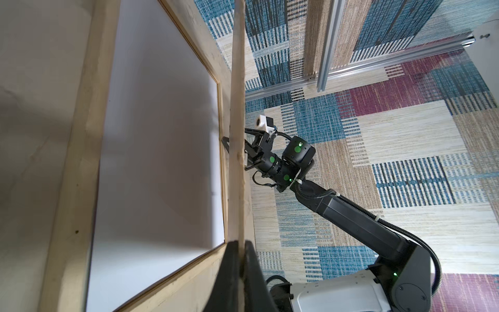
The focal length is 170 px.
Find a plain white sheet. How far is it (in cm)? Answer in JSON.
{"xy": [130, 251], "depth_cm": 19.3}
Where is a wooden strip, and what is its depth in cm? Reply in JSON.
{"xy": [68, 259], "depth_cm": 14.1}
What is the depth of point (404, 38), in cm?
66.0
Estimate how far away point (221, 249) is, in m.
0.382
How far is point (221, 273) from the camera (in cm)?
7.0
